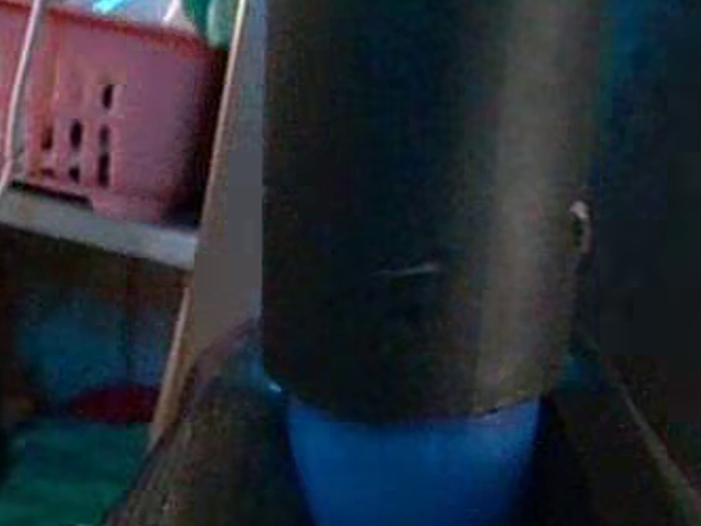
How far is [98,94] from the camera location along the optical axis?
20.62 inches

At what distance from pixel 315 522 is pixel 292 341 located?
1.4 cm

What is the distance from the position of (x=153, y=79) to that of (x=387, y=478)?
0.492 meters

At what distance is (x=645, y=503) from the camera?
0.060 metres

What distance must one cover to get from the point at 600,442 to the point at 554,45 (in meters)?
0.029

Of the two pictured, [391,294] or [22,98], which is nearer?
[391,294]

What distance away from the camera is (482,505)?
0.062 m

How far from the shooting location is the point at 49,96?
1.735 feet

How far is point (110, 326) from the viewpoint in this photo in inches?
36.37

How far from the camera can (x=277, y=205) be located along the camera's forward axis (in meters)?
0.060

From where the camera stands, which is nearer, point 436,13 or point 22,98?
point 436,13

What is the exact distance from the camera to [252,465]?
0.202ft

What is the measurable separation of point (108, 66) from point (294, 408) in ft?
1.621

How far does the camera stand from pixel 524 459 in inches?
2.51

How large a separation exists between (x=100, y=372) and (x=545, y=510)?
3.045ft

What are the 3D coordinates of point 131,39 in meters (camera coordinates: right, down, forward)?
(-0.132, -0.134, 0.511)

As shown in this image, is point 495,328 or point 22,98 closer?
point 495,328

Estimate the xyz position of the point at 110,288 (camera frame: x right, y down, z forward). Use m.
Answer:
(-0.262, 0.028, 0.914)

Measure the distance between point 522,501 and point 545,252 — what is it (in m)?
0.020

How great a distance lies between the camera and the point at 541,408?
68mm

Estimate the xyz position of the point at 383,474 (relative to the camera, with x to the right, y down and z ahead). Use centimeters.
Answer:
(0.2, 1.5, 6.0)
